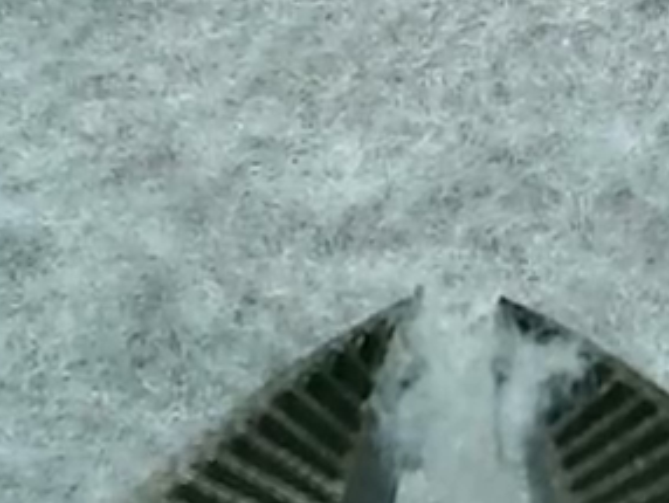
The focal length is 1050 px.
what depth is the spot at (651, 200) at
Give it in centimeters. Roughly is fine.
17 cm
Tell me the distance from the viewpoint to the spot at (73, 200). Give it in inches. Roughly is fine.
8 in
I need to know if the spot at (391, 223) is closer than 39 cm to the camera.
yes
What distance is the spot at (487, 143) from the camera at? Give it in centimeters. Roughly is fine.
18 cm
